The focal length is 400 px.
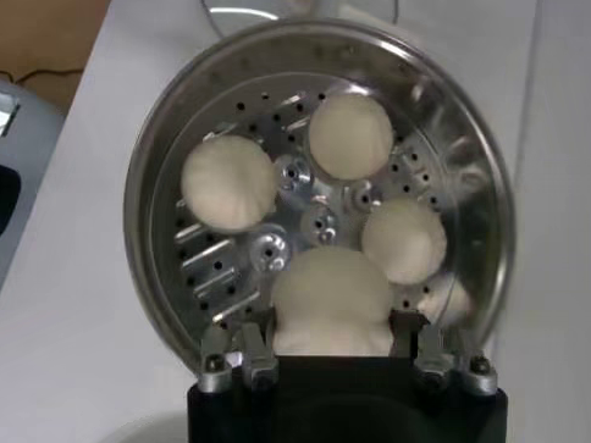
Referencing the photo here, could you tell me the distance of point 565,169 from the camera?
22.15 inches

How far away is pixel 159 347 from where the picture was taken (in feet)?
1.48

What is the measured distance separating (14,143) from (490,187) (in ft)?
3.25

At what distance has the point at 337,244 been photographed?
353mm

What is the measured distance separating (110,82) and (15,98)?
623 mm

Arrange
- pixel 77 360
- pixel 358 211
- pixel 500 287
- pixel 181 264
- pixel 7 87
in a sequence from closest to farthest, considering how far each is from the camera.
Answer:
pixel 500 287, pixel 181 264, pixel 358 211, pixel 77 360, pixel 7 87

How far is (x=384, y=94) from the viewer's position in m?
0.37

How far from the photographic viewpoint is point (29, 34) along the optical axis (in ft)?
3.68

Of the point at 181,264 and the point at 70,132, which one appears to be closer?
the point at 181,264

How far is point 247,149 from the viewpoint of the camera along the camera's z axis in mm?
315

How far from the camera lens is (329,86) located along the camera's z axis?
373 mm

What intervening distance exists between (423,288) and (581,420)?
0.35 metres

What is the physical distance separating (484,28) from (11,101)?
992 millimetres

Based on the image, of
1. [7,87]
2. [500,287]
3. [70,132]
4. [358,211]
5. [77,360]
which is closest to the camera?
[500,287]

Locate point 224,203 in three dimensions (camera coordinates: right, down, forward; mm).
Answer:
(-53, -14, 303)

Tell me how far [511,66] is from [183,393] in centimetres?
65.0

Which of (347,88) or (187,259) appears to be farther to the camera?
(347,88)

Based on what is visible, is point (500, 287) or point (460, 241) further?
point (460, 241)

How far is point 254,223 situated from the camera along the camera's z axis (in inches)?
12.57

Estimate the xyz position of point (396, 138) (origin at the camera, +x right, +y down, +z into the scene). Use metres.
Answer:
(0.096, -0.079, 0.375)

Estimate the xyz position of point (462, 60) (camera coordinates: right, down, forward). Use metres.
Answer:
(0.250, -0.242, 0.587)

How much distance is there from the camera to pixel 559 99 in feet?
1.89

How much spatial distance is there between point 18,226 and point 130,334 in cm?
59.8
